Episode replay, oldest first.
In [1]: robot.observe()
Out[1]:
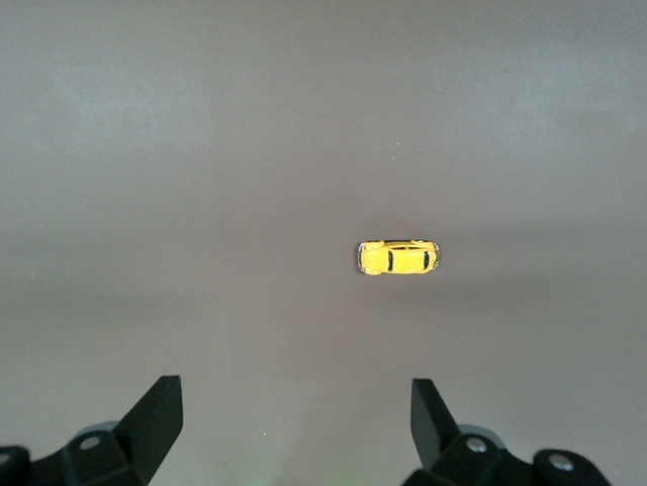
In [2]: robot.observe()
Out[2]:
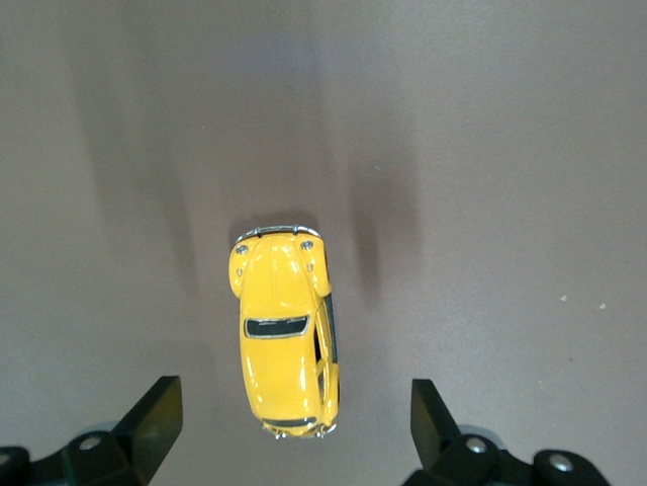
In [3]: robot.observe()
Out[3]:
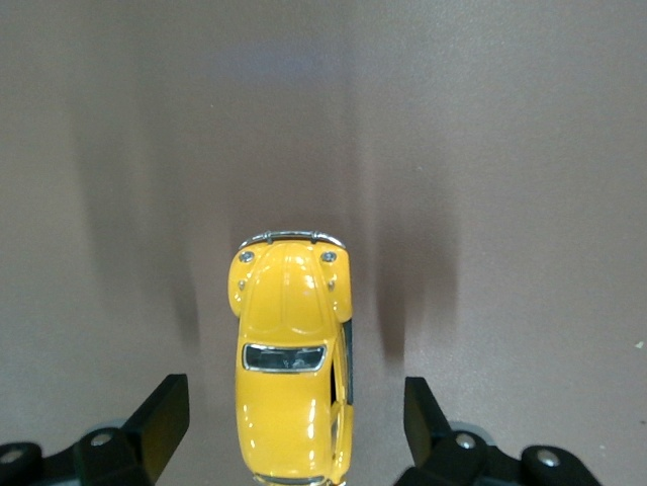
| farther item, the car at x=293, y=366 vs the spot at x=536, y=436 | The spot at x=536, y=436. |
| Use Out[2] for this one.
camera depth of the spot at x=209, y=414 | 22.6 centimetres. |
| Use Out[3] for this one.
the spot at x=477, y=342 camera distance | 16.1 centimetres. |
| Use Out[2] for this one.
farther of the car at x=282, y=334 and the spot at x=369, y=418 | The spot at x=369, y=418. |
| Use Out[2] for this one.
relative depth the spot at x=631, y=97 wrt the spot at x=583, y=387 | -3.1 centimetres. |
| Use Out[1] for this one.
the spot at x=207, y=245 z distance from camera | 55.6 centimetres. |
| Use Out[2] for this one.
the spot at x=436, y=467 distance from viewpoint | 9.3 centimetres. |
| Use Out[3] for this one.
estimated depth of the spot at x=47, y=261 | 17.5 centimetres. |
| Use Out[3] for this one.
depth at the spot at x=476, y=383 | 16.4 centimetres. |
